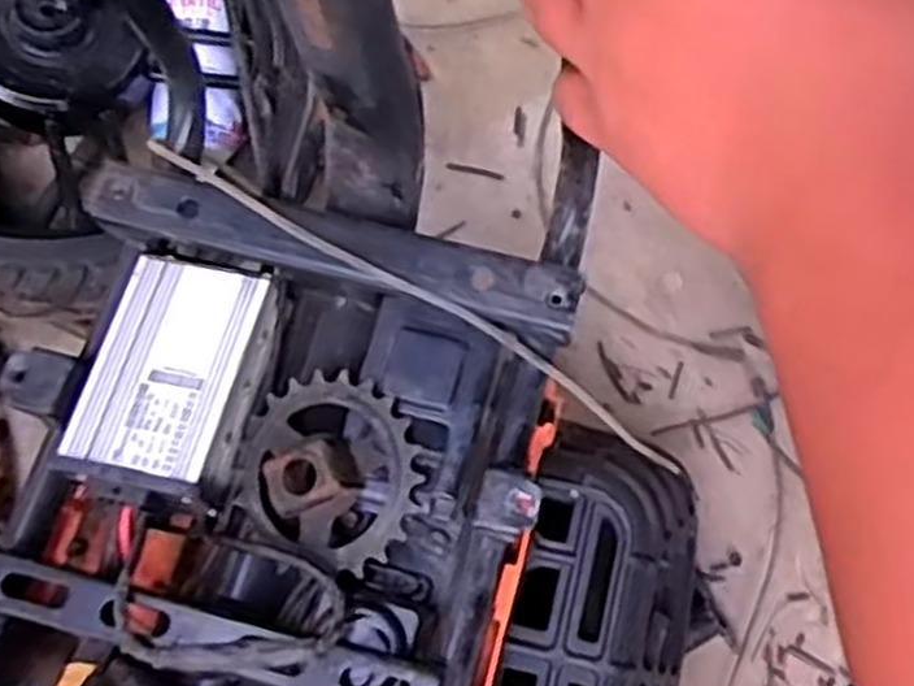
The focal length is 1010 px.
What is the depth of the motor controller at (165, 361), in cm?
44.7
